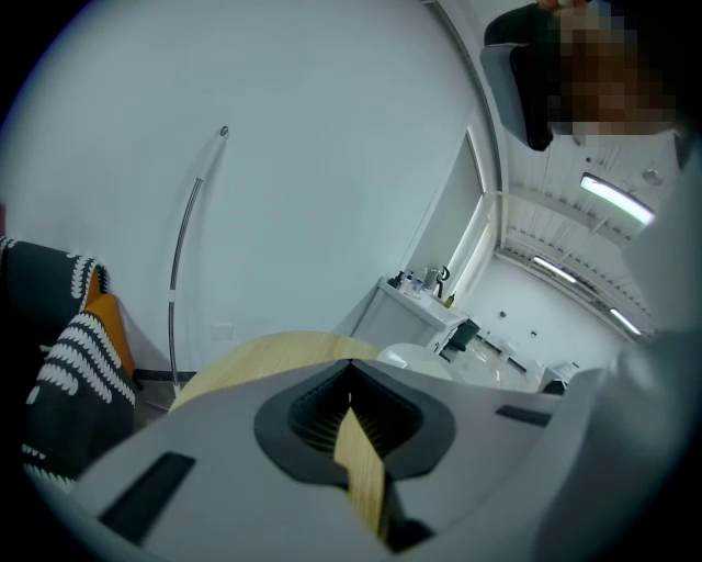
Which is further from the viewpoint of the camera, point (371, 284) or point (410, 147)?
point (371, 284)

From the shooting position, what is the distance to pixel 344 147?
536 millimetres

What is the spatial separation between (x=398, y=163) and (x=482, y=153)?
1625mm

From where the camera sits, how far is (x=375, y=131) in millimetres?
558

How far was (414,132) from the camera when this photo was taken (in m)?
0.65

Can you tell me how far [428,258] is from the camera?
1.50 metres

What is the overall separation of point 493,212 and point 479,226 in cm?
50.1

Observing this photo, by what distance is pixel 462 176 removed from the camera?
120.8 centimetres

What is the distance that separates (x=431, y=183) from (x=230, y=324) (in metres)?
1.37

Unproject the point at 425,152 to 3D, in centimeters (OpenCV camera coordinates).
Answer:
(42.3, -73.1, 75.3)

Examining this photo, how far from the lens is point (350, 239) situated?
78.1 centimetres

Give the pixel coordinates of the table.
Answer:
[274,357]

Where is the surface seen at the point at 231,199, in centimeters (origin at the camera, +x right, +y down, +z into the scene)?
(-36.9, -25.4, 42.1)

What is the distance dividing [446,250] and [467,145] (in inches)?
44.59

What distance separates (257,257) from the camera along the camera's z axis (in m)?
0.57

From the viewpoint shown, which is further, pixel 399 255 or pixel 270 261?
pixel 399 255

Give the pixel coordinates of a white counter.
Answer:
[422, 302]

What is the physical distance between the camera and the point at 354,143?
54.6cm

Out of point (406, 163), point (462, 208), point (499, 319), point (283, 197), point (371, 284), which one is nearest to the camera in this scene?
point (283, 197)
